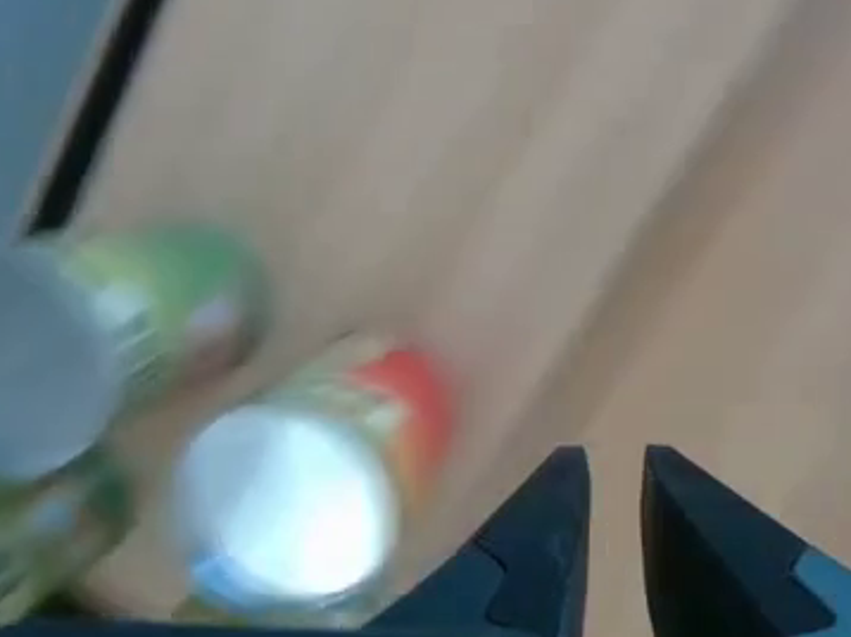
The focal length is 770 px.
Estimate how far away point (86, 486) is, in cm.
31.0
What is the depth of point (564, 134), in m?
0.281
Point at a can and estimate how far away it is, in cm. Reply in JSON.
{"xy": [53, 329], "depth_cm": 21.7}
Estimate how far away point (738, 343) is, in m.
0.339
